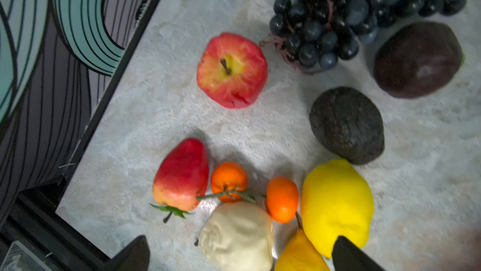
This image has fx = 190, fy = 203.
**Question:** If the red apple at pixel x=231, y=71 should be pushed away from the dark avocado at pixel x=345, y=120, do the fingers go on its left or right side in the camera image?
**Answer:** right

**Question:** Reading the photo right to left like a line of Arabic text, do you come to the dark avocado before or after the photo's centre?
**Answer:** before

**Question:** If the red apple and the yellow lemon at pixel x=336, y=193 traded places, would the red apple end up to the right or left of the yellow lemon?
**Answer:** right

**Question:** If the screen darkens row by row starting at the bottom, which of the dark avocado or the yellow lemon goes dark first?
**Answer:** the yellow lemon

**Question:** Could the gripper sweep through the whole left half of the photo and hit the yellow lemon?
**Answer:** no

